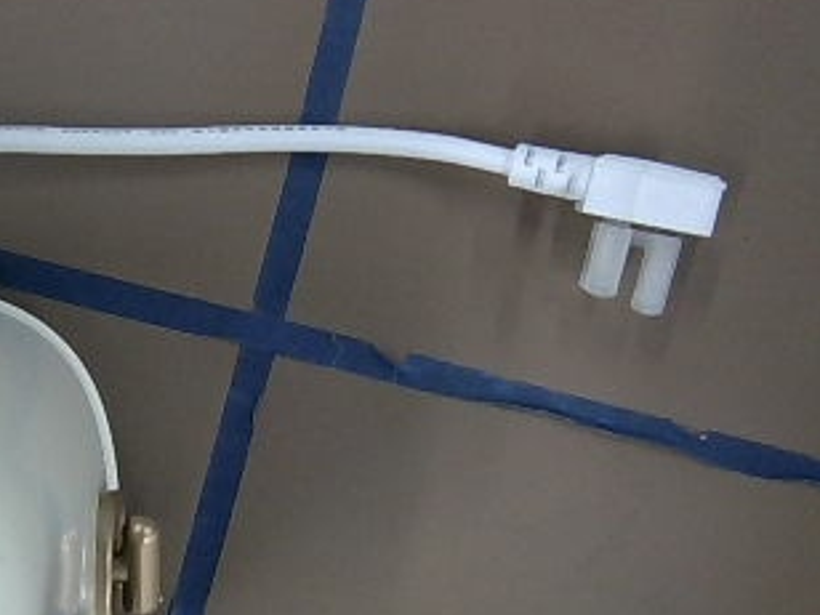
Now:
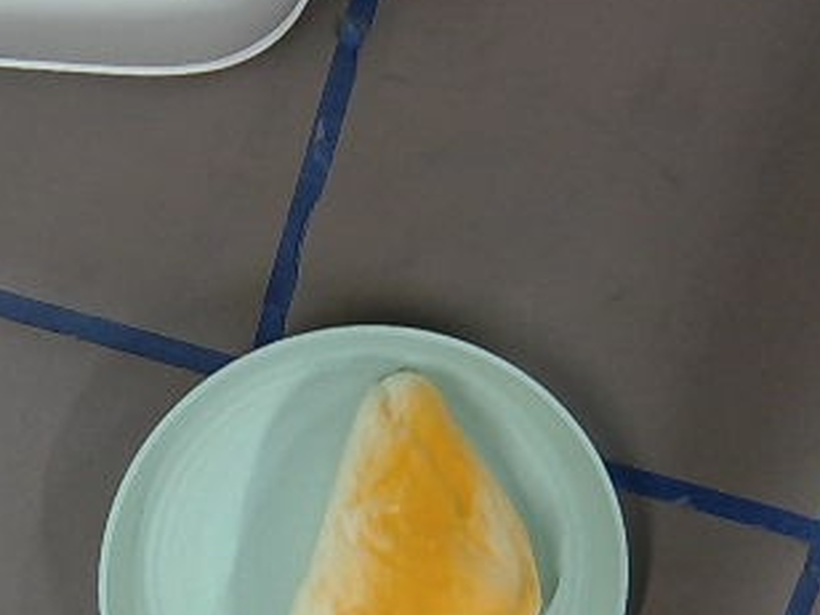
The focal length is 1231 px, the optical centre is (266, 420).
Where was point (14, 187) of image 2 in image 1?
out of view
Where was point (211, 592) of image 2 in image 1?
out of view
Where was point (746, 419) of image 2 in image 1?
out of view
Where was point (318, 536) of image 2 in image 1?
out of view
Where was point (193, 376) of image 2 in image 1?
out of view
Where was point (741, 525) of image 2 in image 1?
out of view
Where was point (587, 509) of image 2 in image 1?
out of view
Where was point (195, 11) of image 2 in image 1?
out of view
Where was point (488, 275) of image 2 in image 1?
out of view
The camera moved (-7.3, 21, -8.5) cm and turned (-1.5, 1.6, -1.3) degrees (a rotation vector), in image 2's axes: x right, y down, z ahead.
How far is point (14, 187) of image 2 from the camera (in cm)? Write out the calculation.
Match in image 1: out of view, so can't triangulate
Depth by eye ≈ 45.4 cm
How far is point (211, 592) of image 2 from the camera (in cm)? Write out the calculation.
Match in image 1: out of view, so can't triangulate
Depth by eye ≈ 48.0 cm
